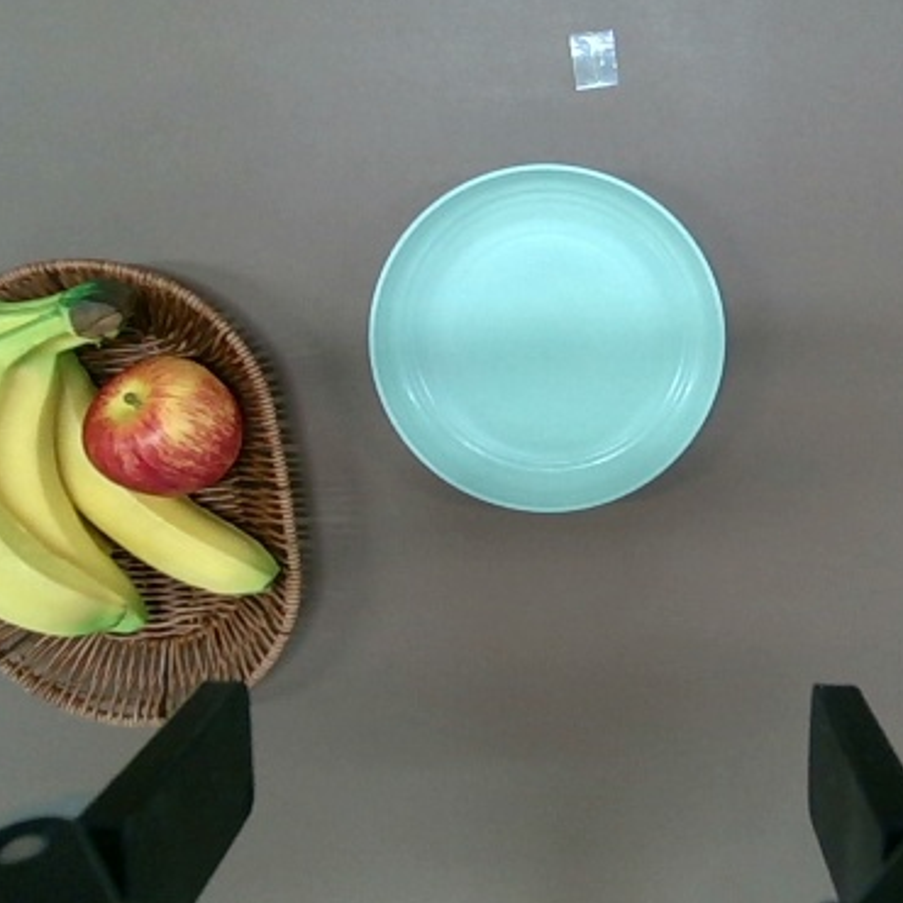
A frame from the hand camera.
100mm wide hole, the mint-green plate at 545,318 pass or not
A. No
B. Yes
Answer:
A
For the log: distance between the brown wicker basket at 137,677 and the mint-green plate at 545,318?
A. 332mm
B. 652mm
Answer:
A
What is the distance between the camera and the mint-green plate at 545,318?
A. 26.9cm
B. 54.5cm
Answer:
B
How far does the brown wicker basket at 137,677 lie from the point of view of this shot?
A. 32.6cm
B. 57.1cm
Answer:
B
